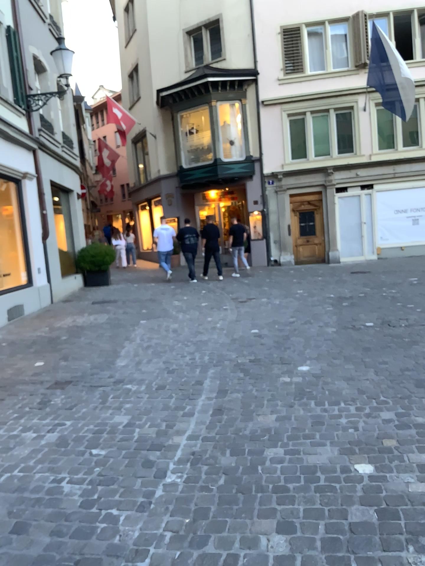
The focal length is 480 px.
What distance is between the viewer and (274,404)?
3.36 meters

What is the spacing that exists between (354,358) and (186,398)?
5.12 feet

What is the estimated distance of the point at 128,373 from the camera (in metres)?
4.41

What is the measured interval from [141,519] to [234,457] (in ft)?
2.16

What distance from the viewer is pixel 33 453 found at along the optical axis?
9.54 ft

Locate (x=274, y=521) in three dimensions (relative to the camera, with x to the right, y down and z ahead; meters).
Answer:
(0.27, 1.05, 2.04)

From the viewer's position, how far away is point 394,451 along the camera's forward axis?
8.27ft

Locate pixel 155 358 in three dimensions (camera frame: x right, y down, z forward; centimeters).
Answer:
(-58, 84, 491)

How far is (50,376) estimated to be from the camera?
14.6ft

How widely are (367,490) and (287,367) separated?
79.5 inches

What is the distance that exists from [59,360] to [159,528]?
3203 mm

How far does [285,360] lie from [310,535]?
8.26ft

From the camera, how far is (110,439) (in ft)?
9.90

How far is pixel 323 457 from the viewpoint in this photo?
2.53 m

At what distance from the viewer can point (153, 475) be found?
2.55 metres

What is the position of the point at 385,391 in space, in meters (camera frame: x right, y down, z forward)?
(1.22, 0.81, 3.35)

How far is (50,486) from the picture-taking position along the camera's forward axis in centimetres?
252
